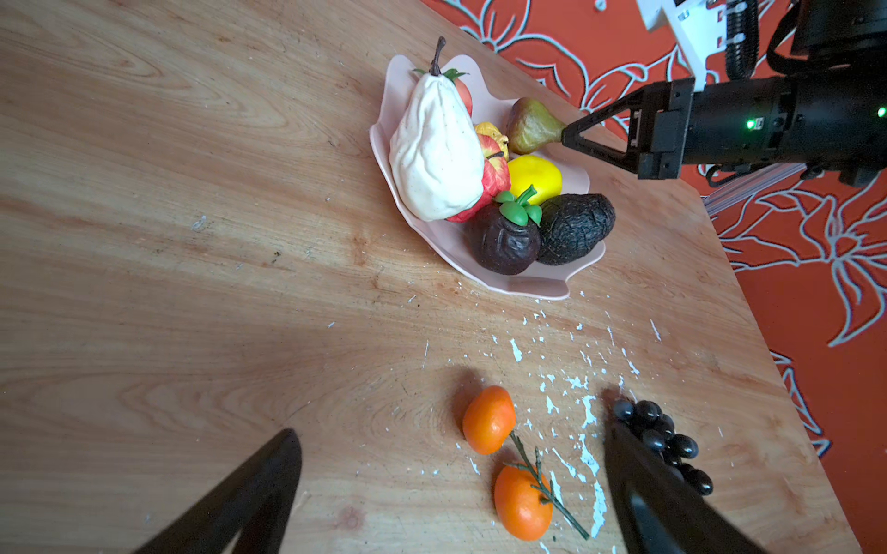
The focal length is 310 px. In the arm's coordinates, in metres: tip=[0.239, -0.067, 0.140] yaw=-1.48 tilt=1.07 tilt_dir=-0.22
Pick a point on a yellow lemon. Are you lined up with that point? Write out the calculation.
Yellow lemon: pixel (531, 170)
Going straight down, the gripper lands at: (348, 451)
Offset right in the picture: about 0.123 m
Offset up in the picture: about 0.224 m
Picture right, in the arm's axes = (cos(yaw), sin(yaw)) = (cos(-1.48), sin(-1.48)) = (0.091, -0.996)
Picture up, in the arm's axes = (-sin(yaw), cos(yaw)) = (0.996, 0.091)
Move = offset right * picture right + offset up * picture up = 0.123 * (0.091, -0.996) + 0.224 * (0.996, 0.091) = (0.234, -0.102) m
New position = tip + move = (0.239, -0.067) + (0.234, -0.102) = (0.473, -0.169) m
Length of the move = sqrt(0.234^2 + (-0.102)^2) = 0.255 m
Lined up (within 0.02 m)? 0.255 >= 0.02, so no
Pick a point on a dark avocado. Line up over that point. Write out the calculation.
Dark avocado: pixel (577, 216)
Going straight down, the gripper lands at: (348, 451)
Offset right in the picture: about 0.146 m
Offset up in the picture: about 0.164 m
Picture right, in the arm's axes = (cos(yaw), sin(yaw)) = (cos(-1.48), sin(-1.48)) = (0.091, -0.996)
Picture up, in the arm's axes = (-sin(yaw), cos(yaw)) = (0.996, 0.091)
Move = offset right * picture right + offset up * picture up = 0.146 * (0.091, -0.996) + 0.164 * (0.996, 0.091) = (0.177, -0.130) m
New position = tip + move = (0.239, -0.067) + (0.177, -0.130) = (0.416, -0.197) m
Length of the move = sqrt(0.177^2 + (-0.130)^2) = 0.220 m
Lined up already (within 0.02 m)? 0.220 >= 0.02, so no
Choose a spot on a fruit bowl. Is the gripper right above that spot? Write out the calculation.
Fruit bowl: pixel (540, 281)
Going straight down, the gripper lands at: (348, 451)
Offset right in the picture: about 0.135 m
Offset up in the picture: about 0.122 m
Picture right, in the arm's axes = (cos(yaw), sin(yaw)) = (cos(-1.48), sin(-1.48)) = (0.091, -0.996)
Picture up, in the arm's axes = (-sin(yaw), cos(yaw)) = (0.996, 0.091)
Move = offset right * picture right + offset up * picture up = 0.135 * (0.091, -0.996) + 0.122 * (0.996, 0.091) = (0.134, -0.123) m
New position = tip + move = (0.239, -0.067) + (0.134, -0.123) = (0.373, -0.190) m
Length of the move = sqrt(0.134^2 + (-0.123)^2) = 0.182 m
Lined up (within 0.02 m)? 0.182 >= 0.02, so no
